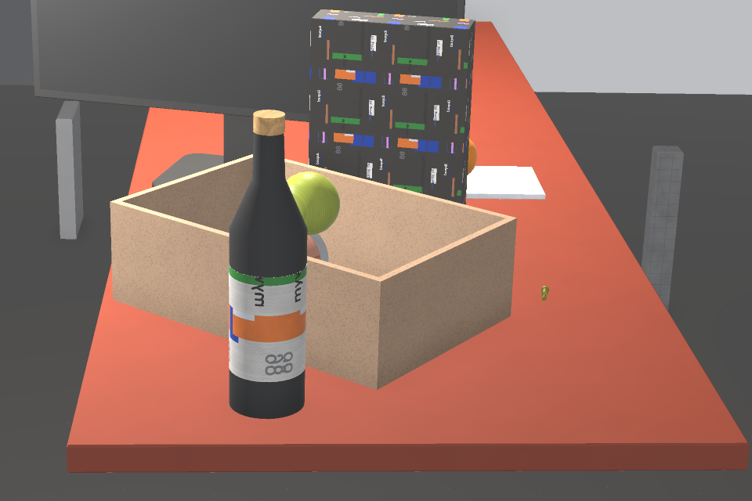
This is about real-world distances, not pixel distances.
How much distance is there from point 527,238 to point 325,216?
37.1 centimetres

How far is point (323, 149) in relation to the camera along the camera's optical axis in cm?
199.6

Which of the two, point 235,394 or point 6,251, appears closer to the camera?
point 235,394

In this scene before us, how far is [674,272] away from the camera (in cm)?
470.3

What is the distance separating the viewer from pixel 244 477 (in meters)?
3.465

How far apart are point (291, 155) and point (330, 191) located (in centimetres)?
58.8

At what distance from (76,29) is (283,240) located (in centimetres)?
86.9

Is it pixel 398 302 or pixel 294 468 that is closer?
pixel 294 468

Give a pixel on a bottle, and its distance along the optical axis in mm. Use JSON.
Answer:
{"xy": [267, 285], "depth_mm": 1558}

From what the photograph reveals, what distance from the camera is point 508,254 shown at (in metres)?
1.838

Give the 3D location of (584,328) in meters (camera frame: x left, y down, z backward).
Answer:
(-0.237, 0.088, -1.849)

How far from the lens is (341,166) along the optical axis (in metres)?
1.999

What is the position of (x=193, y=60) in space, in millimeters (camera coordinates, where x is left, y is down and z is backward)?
(253, -264, -2265)

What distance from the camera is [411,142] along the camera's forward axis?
6.469 ft

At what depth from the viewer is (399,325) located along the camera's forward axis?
168.4 centimetres

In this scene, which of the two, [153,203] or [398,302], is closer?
[398,302]

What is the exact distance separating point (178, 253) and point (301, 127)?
81.9 cm

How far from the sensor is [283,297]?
1567 millimetres
